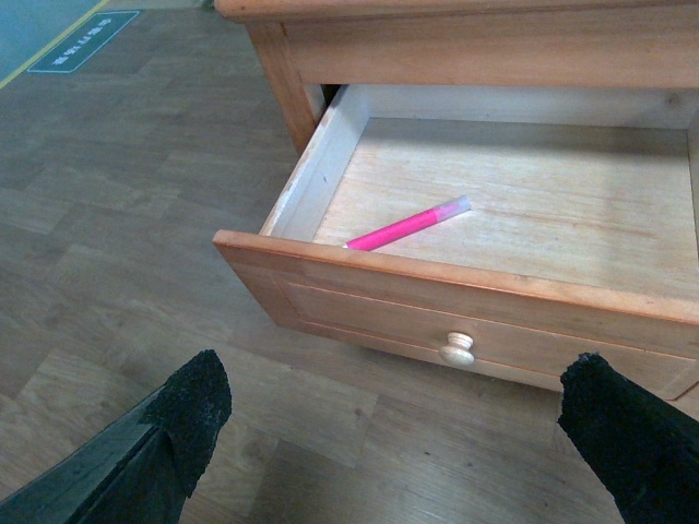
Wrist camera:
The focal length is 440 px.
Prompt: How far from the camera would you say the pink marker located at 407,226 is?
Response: 42.3 centimeters

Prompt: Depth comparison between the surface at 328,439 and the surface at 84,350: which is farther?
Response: the surface at 84,350

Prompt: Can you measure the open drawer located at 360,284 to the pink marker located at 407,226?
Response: 13.9 centimeters

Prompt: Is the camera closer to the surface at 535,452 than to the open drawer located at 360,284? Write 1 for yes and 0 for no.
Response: 0

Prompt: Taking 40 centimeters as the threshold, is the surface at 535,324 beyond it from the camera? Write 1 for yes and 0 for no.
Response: 0

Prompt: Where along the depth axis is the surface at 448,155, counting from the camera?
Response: 47.1 centimeters

